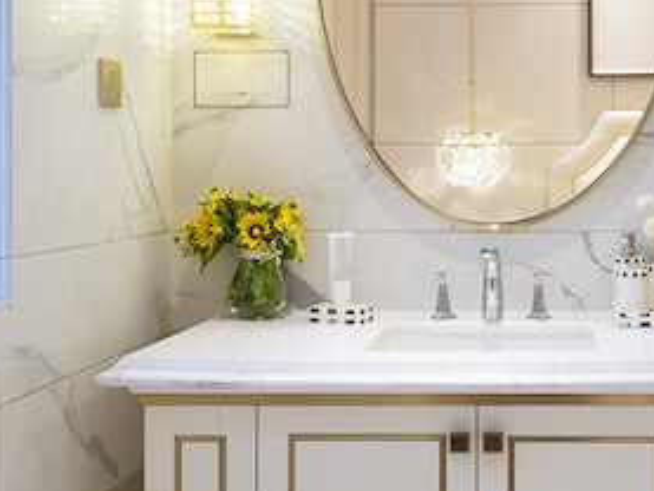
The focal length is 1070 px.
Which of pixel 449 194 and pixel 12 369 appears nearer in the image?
pixel 12 369

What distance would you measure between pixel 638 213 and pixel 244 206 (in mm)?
856

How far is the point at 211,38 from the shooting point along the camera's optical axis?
245 centimetres

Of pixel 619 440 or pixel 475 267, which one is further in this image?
pixel 475 267

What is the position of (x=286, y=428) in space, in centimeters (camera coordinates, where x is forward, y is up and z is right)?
(189, -31, -6)

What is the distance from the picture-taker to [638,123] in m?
2.25

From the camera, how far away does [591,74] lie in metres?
2.27

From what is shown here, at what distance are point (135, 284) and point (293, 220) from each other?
13.4 inches

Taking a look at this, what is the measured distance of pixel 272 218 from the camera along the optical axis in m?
2.32

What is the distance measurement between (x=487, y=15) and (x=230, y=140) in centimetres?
64

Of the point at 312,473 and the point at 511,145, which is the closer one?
the point at 312,473

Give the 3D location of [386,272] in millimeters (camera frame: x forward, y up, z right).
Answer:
(2410, -58, 140)

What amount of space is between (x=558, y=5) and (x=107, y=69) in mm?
939

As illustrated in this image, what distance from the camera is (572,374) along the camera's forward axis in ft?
5.78

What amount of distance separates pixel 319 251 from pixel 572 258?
22.3 inches

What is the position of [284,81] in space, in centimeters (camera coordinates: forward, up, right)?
(242, 37, -9)

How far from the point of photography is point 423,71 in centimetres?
233

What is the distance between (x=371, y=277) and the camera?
242cm

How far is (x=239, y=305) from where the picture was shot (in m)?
2.36

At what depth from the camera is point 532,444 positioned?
1.82 m

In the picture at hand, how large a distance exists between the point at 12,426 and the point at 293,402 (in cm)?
43
